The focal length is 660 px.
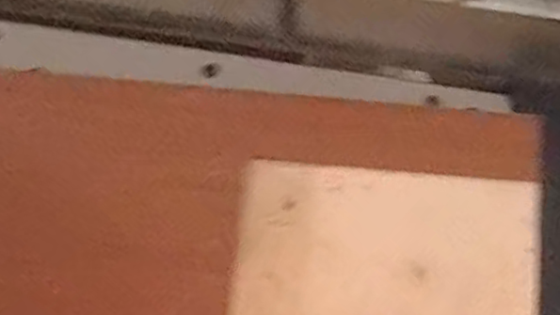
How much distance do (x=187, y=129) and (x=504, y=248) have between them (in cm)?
24.9

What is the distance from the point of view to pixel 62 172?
50.3 centimetres

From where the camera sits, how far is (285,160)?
1.609 ft

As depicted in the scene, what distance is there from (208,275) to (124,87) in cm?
15.5

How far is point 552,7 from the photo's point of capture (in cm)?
45.4

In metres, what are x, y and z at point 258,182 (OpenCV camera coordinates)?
(-0.015, 0.019, 0.488)

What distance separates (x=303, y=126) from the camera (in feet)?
1.611

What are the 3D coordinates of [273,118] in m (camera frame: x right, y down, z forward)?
(-0.004, -0.029, 0.491)

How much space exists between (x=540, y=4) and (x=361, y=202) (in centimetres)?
18.7

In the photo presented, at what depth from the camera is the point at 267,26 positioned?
0.570 meters

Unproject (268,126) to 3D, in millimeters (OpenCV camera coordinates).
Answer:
(-8, -22, 490)

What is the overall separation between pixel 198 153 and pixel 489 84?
0.826 feet

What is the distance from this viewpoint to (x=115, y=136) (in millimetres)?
506

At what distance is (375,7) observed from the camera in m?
0.520

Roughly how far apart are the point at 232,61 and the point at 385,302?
233 mm

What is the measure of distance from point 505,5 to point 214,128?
22.5 cm

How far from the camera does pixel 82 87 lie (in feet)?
1.698

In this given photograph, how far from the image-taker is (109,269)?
0.490 meters
